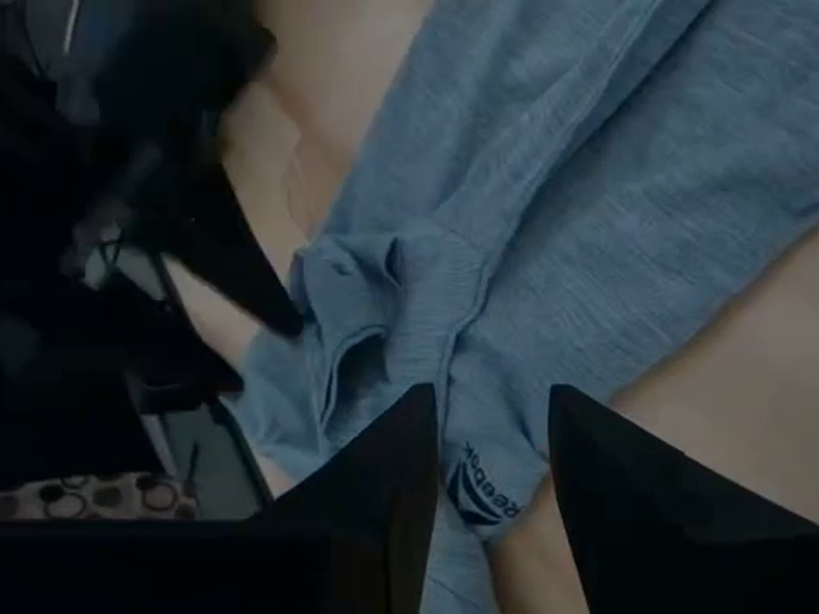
Operator: Is the tool tip left of the cloth at pixel column 616, row 142?
Robot: Yep.
Operator: Measure how far the cloth at pixel column 616, row 142 sits above or below the gripper's centerline in the wrist view.
Robot: According to the wrist camera, the cloth at pixel column 616, row 142 sits relative to the claw's center line at 42 mm up.
Operator: Guess how far the cloth at pixel column 616, row 142 is from the lens.
Robot: The cloth at pixel column 616, row 142 is at a depth of 200 mm.
